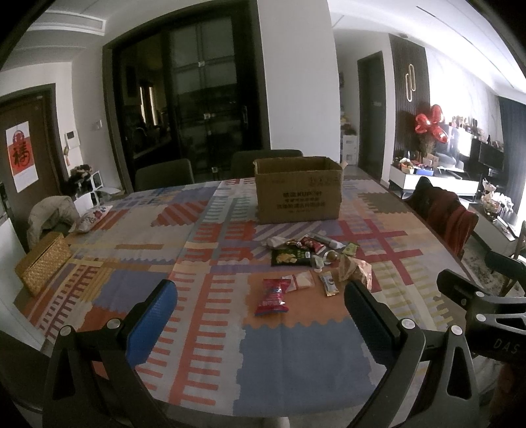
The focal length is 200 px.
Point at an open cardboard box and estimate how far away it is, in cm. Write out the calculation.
Pixel: (298, 189)
Edges: (256, 192), (342, 186)
Span in the image = sqrt((342 - 256)^2 + (192 - 186)^2) = 86 px
Actual span ≈ 23.1 cm
Distance = focal length * actual span / span in the image = 200 * 23.1 / 86 = 53.7 cm
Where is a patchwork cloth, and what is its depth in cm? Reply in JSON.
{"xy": [210, 346], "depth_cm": 27.5}
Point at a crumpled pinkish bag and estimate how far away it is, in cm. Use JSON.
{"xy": [357, 271], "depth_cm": 34.5}
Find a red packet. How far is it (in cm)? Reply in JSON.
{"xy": [272, 297], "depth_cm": 32.5}
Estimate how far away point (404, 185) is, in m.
2.03
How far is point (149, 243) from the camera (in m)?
0.54
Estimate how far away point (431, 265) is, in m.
0.35
